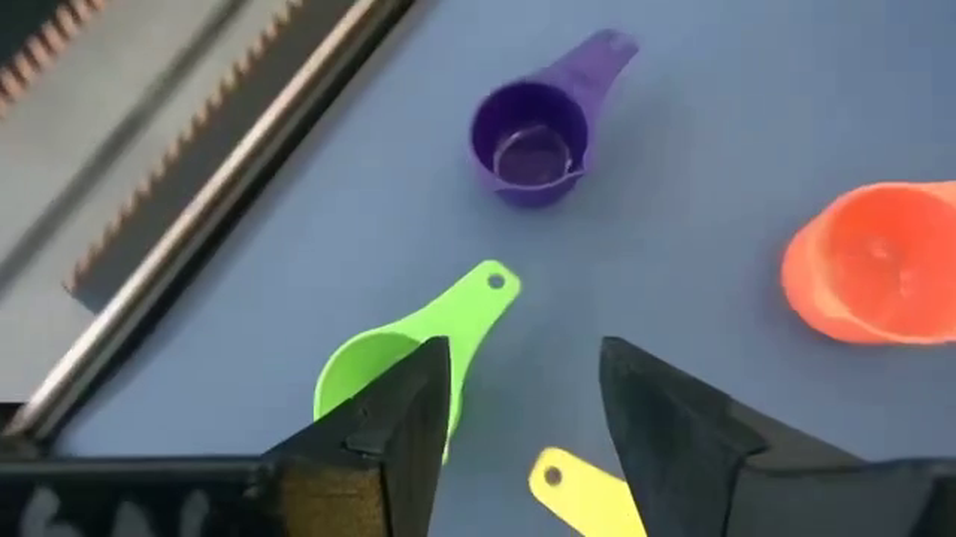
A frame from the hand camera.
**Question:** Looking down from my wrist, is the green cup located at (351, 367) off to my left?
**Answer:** yep

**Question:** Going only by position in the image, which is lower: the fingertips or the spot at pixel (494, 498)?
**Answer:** the spot at pixel (494, 498)

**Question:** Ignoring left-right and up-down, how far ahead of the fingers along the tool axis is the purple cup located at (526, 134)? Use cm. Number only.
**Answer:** 25.4

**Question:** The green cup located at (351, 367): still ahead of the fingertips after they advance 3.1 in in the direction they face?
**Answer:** yep

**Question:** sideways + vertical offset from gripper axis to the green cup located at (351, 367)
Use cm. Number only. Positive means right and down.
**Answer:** (-9.0, 9.9)

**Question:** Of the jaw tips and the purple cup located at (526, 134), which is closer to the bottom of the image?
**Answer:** the jaw tips

